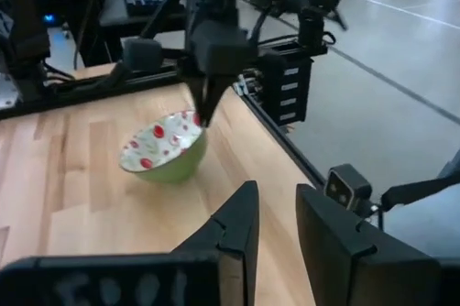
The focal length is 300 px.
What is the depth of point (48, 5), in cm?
73.1
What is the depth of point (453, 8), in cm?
358.9
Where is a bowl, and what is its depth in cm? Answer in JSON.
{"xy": [171, 135], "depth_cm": 42.7}
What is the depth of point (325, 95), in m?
2.068
